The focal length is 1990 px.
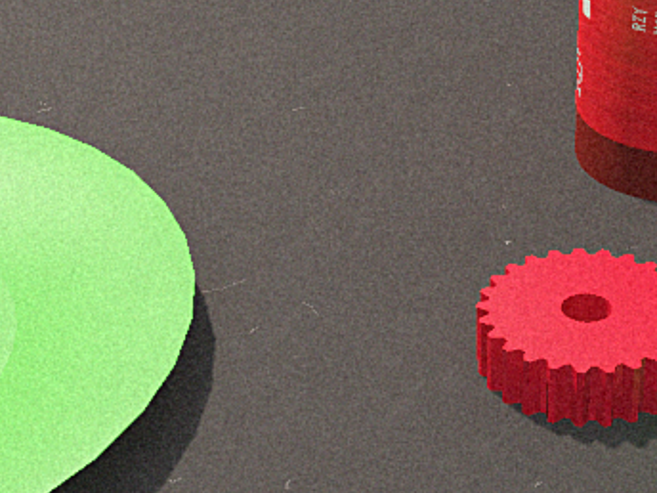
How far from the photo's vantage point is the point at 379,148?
1.835ft

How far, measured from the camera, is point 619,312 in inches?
18.19

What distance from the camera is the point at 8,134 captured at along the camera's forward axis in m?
0.546

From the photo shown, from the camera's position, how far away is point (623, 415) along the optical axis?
453 mm

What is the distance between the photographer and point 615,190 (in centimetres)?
53.5
